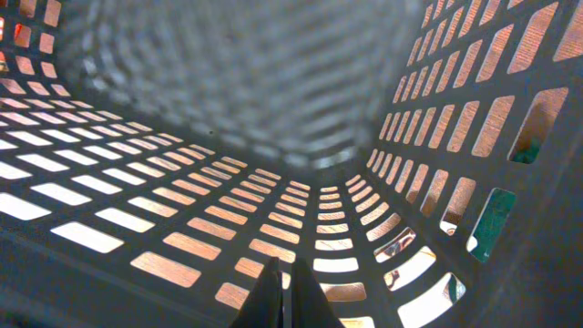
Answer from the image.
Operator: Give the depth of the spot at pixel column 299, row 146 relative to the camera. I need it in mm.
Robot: The spot at pixel column 299, row 146 sits about 292 millimetres away.
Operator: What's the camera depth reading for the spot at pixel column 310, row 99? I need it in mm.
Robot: About 288 millimetres.
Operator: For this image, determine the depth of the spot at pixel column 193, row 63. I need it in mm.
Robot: Maybe 297 millimetres.
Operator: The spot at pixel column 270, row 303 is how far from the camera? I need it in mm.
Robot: That's 65 millimetres.
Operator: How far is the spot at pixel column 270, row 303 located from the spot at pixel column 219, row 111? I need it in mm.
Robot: About 256 millimetres, straight-line.
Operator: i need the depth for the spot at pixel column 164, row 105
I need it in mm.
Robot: Somewhere near 303 millimetres.
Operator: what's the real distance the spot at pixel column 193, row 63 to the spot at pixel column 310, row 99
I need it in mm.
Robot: About 123 millimetres, straight-line.
